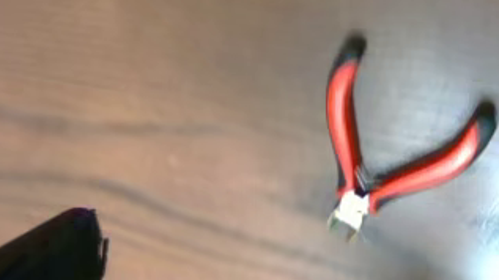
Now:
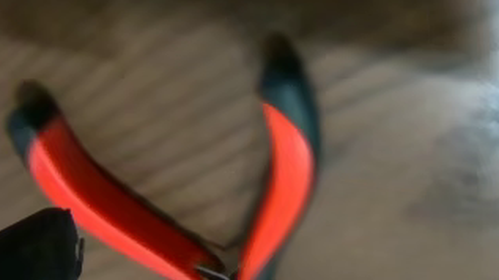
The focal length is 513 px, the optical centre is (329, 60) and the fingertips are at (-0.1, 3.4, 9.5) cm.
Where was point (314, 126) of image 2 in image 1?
[479, 150]
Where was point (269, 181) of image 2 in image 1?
[430, 160]
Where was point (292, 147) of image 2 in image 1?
[460, 152]
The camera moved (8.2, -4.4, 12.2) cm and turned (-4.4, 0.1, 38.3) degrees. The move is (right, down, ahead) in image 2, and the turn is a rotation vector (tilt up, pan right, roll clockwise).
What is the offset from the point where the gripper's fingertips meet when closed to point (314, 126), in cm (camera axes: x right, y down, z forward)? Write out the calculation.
In image 1: (479, 150)
Lens distortion: small
Without the rotation = (479, 150) rotated by (4.4, -0.1, -38.3) degrees = (488, 1)
Disparity in x = 488 − 314 = 174 px
Pixels from centre = 488 − 329 = 159 px
Depth = (focal length × move right − pixels from centre × move ahead) ÷ disparity = (513 × 8.2 − 159 × 12.2) ÷ 174 = (4206.6 − 1939.8) ÷ 174 = 2266.8 ÷ 174 = 13.0 cm
Right of the camera = (x − centre x) × depth ÷ focal length = (314 − 329) × 13.0 ÷ 513 = -0.4 cm
Down from the camera = (y − centre y) × depth ÷ focal length = (126 − 60) × 13.0 ÷ 513 = 1.7 cm
From the fingertips = (right, down, depth) − fingertips = (-0.4, 1.7, 13.0) − (-0.1, 3.4, 9.5) = (-0.3, -1.7, 3.5) cm
Is that point where the fingertips would close? no
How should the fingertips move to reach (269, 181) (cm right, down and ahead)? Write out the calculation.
In image 1: (430, 160)
Lens distortion: small
Without the rotation = (430, 160) rotated by (4.4, -0.1, -38.3) degrees = (456, 40)
Disparity in x = 456 − 269 = 187 px
Pixels from centre = 456 − 329 = 127 px
Depth = (focal length × move right − pixels from centre × move ahead) ÷ disparity = (513 × 8.2 − 127 × 12.2) ÷ 187 = (4206.6 − 1549.4) ÷ 187 = 2657.2 ÷ 187 = 14.2 cm
Right of the camera = (x − centre x) × depth ÷ focal length = (269 − 329) × 14.2 ÷ 513 = -1.7 cm
Down from the camera = (y − centre y) × depth ÷ focal length = (181 − 60) × 14.2 ÷ 513 = 3.3 cm
From the fingertips = (right, down, depth) − fingertips = (-1.7, 3.3, 14.2) − (-0.1, 3.4, 9.5) = (-1.6, -0.1, 4.7) cm
Is that point where the fingertips would close? no
